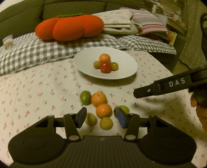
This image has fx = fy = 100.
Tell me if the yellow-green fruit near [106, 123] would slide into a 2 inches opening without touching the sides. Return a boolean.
True
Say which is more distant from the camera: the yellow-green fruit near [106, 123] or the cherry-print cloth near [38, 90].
The cherry-print cloth
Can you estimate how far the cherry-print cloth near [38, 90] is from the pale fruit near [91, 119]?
7.0 inches
